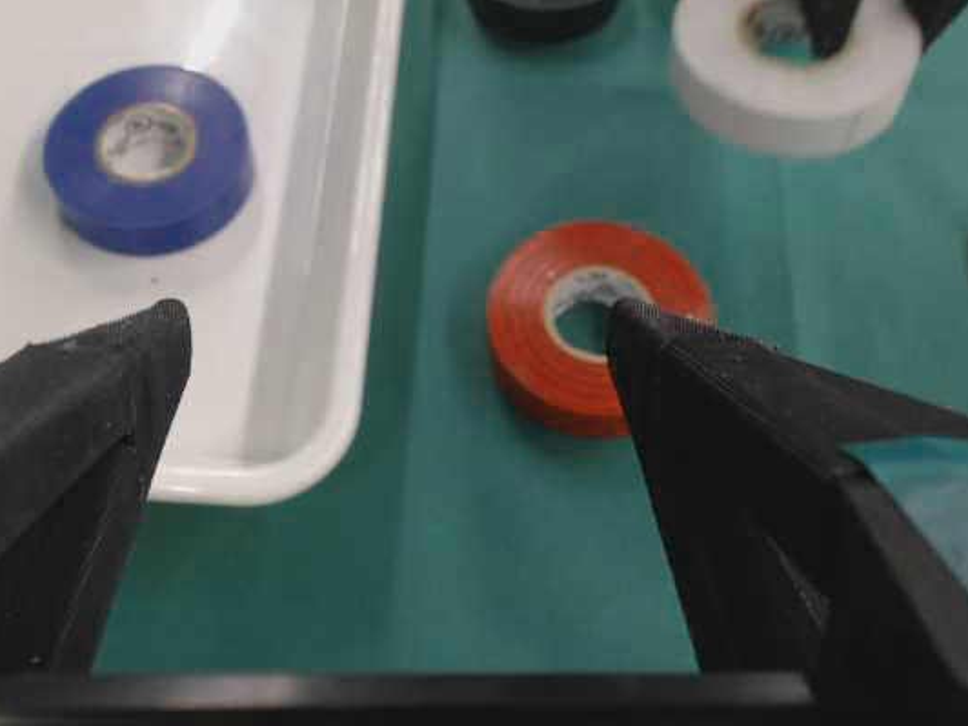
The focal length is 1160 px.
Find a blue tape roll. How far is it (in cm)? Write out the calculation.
Location: (146, 161)
Opposite edges: (51, 185), (247, 136)
Size in the image = √((247 − 51)² + (185 − 136)²) = 202 px
True size ≈ 7.1 cm
Distance = focal length × true size ÷ size in the image = 1160 × 7.1 ÷ 202 = 40.8 cm
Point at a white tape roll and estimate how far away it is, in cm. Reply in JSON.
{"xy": [776, 106], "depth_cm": 29.8}
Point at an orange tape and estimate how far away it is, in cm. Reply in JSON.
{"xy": [574, 262], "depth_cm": 39.2}
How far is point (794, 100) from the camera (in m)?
0.30
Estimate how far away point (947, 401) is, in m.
0.38
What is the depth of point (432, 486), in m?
0.37
